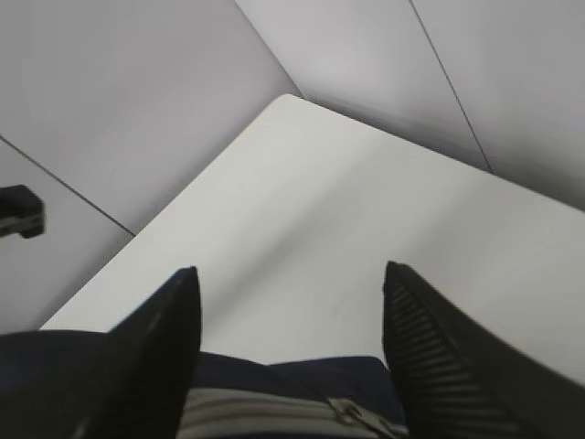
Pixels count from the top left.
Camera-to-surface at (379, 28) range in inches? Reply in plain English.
Estimated at 17.1 inches.
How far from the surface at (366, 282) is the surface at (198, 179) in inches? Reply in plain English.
Estimated: 17.8 inches.
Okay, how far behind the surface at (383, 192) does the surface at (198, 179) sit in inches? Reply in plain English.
Around 12.1 inches, I think.
